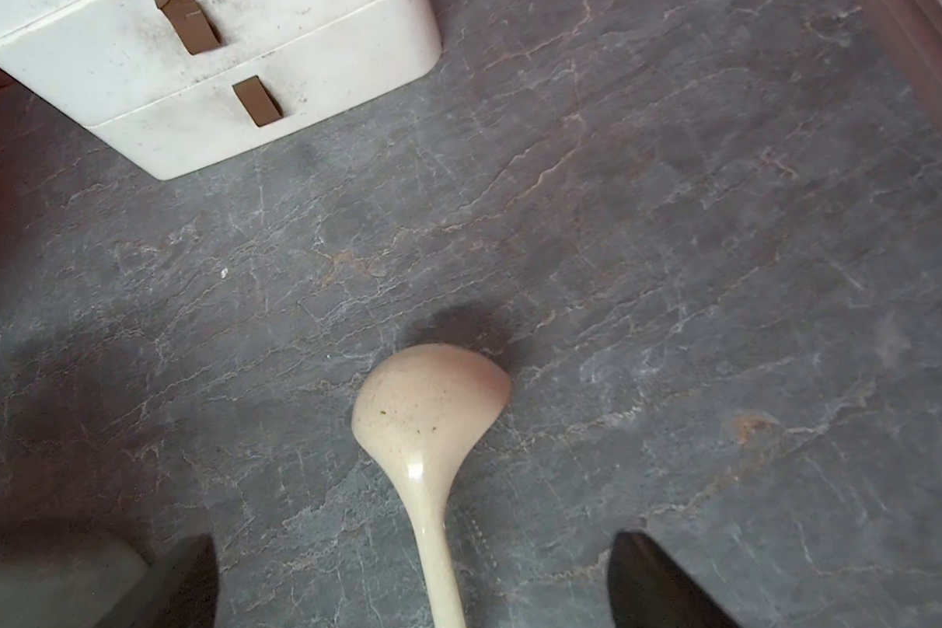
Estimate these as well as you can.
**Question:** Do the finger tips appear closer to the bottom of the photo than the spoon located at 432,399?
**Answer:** yes

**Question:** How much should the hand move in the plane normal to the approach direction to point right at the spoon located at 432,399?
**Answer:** 1.2 centimetres to the right / 8.2 centimetres down

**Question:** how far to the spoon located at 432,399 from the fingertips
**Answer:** around 16.5 centimetres

